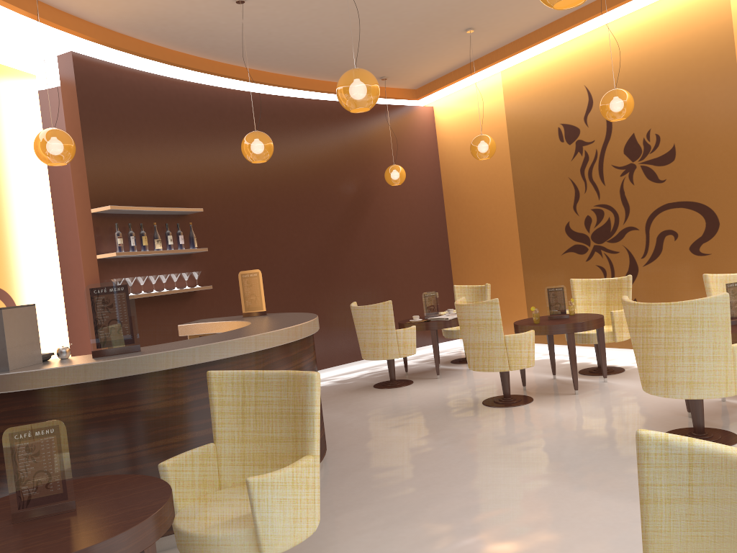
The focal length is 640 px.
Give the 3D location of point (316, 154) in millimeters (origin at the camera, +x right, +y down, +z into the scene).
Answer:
(-719, -1680, 8789)

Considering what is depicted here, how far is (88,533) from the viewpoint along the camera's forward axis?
2085 millimetres

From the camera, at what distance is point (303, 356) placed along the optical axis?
4.41 metres

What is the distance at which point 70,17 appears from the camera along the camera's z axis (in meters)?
5.77

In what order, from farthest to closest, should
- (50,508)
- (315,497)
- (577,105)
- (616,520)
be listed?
(577,105) > (616,520) > (315,497) > (50,508)

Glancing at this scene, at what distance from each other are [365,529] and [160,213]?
4.51m

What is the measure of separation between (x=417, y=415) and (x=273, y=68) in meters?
4.66

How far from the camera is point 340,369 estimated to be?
8958 millimetres

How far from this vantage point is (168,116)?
7136 millimetres

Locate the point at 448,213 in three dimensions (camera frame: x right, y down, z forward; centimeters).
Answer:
(126, -99, 1004)

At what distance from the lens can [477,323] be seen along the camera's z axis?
577 centimetres

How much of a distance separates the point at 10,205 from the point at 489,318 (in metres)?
4.69

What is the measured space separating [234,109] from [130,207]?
227 cm

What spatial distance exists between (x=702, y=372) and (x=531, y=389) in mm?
2498

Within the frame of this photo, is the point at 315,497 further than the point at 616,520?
No

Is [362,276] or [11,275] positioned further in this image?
[362,276]

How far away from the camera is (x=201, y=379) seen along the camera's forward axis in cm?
365

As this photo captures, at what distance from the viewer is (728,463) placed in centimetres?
127

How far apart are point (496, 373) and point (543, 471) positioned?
3436 mm

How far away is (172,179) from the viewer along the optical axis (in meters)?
7.11

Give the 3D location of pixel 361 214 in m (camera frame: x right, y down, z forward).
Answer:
(-0.10, -0.89, 9.21)

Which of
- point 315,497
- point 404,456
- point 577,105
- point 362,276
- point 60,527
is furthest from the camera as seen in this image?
point 362,276

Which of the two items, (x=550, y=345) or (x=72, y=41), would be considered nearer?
(x=72, y=41)
